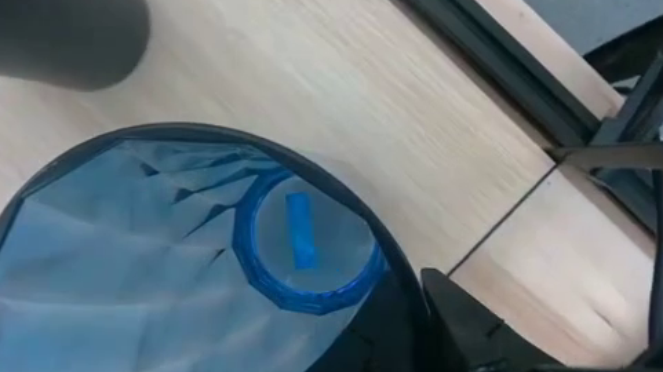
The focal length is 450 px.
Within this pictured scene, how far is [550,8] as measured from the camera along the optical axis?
1.002 meters

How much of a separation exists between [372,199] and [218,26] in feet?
0.385

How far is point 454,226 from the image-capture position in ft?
0.725

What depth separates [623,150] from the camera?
0.157m

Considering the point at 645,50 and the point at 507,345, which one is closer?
the point at 507,345

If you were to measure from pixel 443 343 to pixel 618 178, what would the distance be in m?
0.211

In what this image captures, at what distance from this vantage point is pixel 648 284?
0.234m

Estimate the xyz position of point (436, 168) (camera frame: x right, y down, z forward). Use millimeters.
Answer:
(52, -8, 219)

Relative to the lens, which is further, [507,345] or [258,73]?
[258,73]

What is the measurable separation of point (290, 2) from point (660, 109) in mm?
187

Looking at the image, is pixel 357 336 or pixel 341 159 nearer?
pixel 357 336

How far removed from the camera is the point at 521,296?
235 millimetres

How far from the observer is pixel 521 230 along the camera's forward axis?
236 mm

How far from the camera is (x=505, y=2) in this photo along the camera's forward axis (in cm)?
23.5

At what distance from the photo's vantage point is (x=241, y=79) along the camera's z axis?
23.5 cm

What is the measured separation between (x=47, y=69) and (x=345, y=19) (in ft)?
0.426

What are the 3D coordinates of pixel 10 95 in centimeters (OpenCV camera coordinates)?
(-17.1, -4.8, 25.1)
